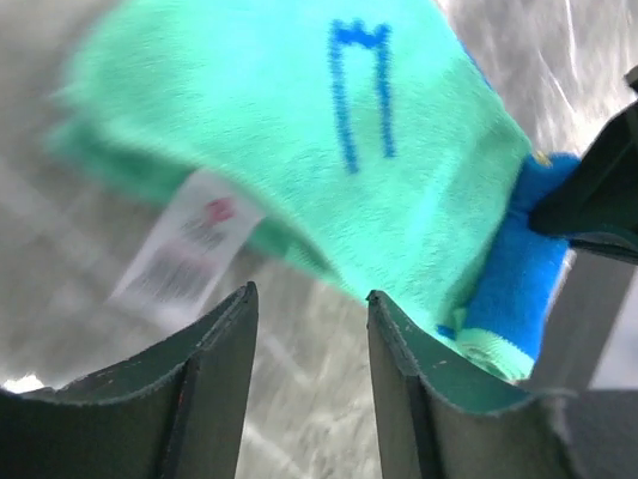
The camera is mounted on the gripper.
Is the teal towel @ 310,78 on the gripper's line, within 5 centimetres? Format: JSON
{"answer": true}

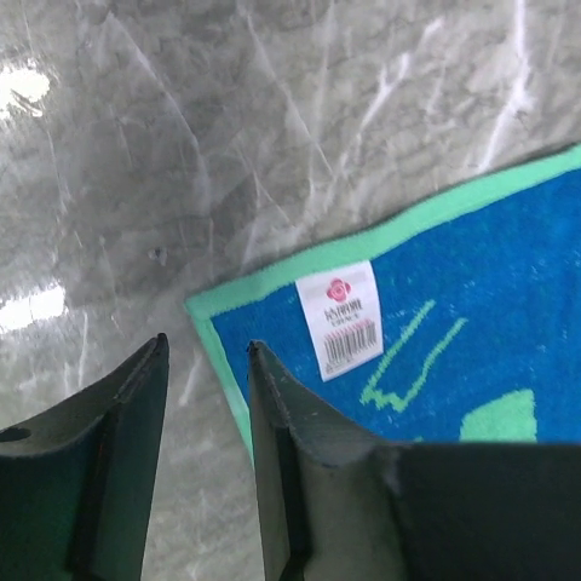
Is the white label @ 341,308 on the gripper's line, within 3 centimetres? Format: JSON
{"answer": false}

